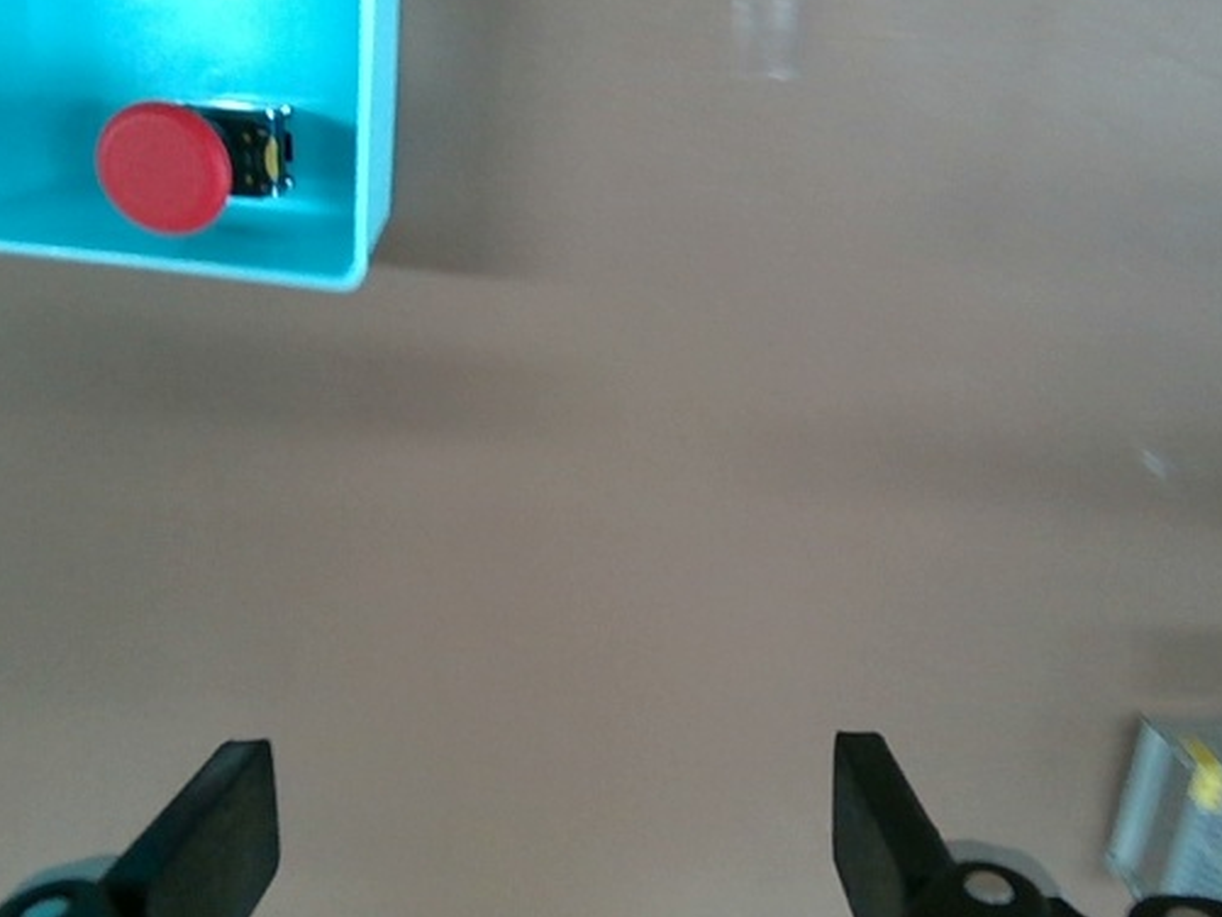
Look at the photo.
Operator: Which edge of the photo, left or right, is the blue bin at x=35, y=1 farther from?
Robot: right
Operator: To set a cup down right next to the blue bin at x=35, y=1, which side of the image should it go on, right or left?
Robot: left
